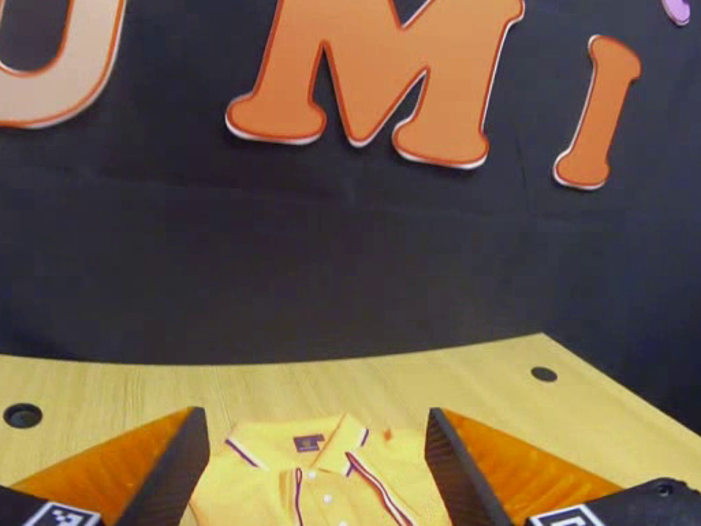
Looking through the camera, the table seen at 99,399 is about 523 mm away.
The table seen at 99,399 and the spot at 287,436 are 276 mm apart.
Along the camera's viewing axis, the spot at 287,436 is 545 mm out.
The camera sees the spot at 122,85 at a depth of 414 mm.
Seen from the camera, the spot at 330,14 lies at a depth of 451 mm.
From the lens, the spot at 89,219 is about 479 mm away.
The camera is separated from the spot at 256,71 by 466 mm.
